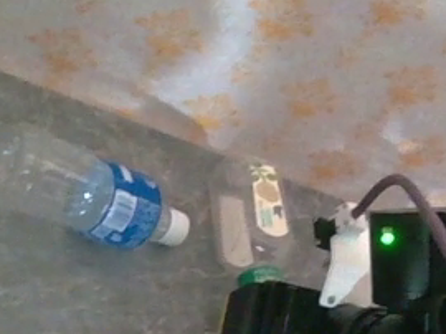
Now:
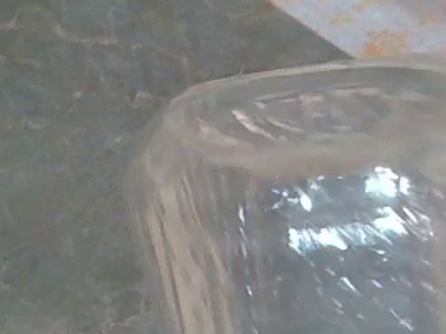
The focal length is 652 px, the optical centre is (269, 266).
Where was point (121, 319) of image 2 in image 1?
out of view
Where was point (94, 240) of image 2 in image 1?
out of view
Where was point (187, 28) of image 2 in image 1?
hidden
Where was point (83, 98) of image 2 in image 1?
hidden
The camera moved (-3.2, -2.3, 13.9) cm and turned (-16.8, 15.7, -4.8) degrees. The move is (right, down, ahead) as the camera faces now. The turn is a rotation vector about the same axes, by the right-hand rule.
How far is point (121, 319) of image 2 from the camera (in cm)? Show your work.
In image 1: out of view, so can't triangulate
Depth by eye ≈ 40.7 cm
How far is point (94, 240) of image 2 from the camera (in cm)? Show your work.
In image 1: out of view, so can't triangulate
Depth by eye ≈ 40.4 cm
